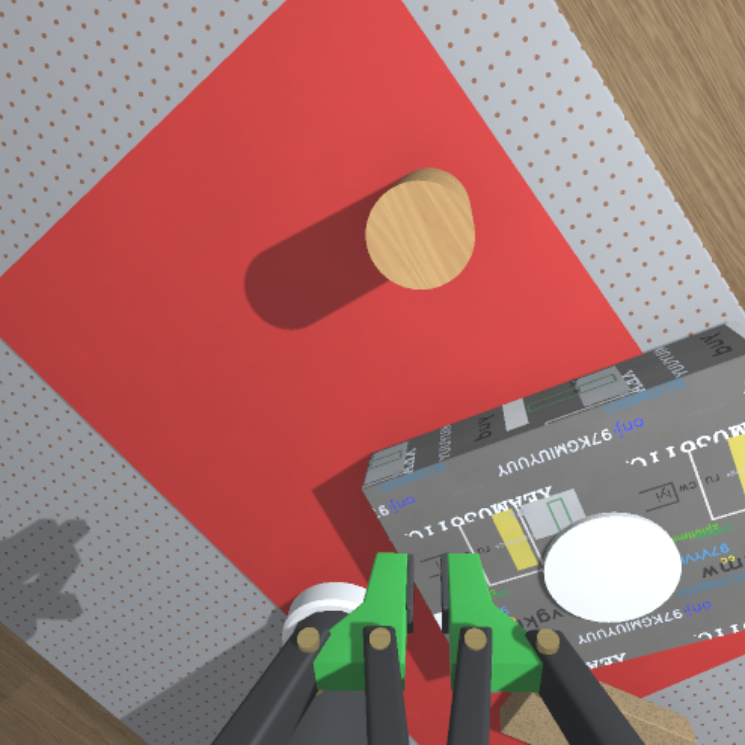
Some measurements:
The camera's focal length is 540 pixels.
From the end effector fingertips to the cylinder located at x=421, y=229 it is 152 mm.
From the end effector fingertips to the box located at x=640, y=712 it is 429 mm.
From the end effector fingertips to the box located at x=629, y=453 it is 227 mm.
